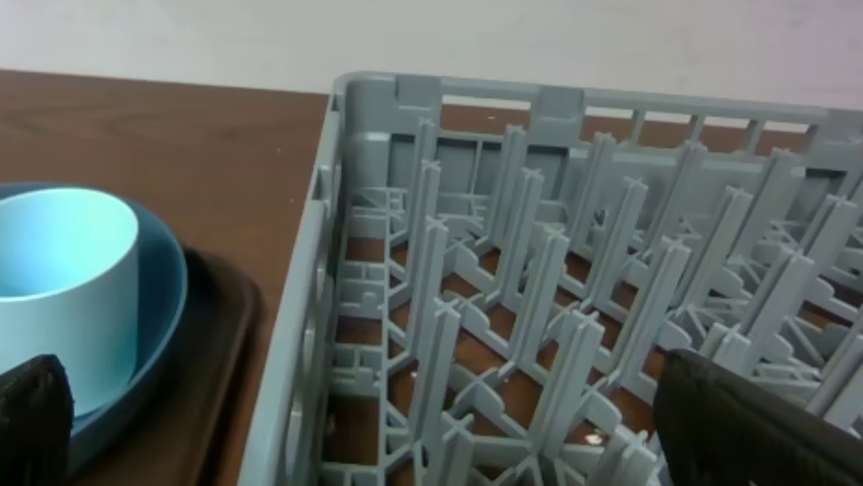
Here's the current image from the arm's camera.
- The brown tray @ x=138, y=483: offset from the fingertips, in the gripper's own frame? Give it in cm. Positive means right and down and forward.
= -8.7, 14.3, 10.1
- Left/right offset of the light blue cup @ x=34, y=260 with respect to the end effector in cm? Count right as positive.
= -14.7
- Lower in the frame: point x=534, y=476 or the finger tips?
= Point x=534, y=476.
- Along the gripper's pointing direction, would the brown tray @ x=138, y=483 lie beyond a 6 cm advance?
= Yes.
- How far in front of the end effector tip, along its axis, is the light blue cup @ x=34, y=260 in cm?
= 16.6
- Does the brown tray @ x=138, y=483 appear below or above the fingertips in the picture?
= Below.
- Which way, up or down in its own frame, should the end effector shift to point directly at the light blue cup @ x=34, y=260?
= down
